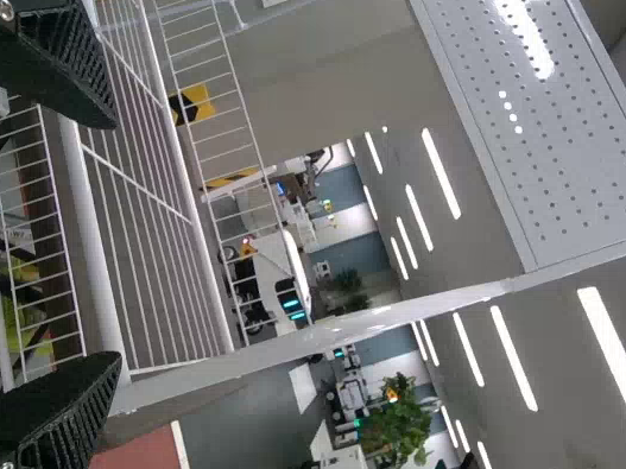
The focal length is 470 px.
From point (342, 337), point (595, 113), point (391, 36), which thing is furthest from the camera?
point (391, 36)

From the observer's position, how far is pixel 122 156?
0.414m

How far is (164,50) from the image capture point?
69.35 inches

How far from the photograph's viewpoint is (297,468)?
15.267 feet

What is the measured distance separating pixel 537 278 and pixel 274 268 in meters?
3.650

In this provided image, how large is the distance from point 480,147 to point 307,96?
1468mm

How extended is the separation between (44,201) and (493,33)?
606mm

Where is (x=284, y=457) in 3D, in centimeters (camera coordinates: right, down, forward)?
(-26.9, 210.4, 435.9)

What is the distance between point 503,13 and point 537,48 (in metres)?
0.062

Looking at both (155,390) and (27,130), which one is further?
(27,130)

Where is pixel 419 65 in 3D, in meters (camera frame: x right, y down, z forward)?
(0.446, -0.708, 1.969)

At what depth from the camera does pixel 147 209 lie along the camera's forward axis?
1.412ft

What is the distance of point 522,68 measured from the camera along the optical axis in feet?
1.863

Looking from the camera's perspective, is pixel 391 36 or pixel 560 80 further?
pixel 391 36

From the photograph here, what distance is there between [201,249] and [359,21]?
1458 millimetres

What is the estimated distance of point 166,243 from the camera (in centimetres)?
45.0

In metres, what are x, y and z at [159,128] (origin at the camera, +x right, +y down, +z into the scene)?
(-0.183, -0.127, 0.555)

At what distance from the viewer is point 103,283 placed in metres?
0.295

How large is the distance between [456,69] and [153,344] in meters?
0.466

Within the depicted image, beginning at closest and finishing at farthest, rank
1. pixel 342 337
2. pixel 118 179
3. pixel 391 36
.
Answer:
1. pixel 342 337
2. pixel 118 179
3. pixel 391 36

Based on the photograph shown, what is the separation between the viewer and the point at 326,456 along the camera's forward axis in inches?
176.05

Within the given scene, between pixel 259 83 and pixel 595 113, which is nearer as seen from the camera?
pixel 595 113

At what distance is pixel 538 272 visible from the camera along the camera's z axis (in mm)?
511
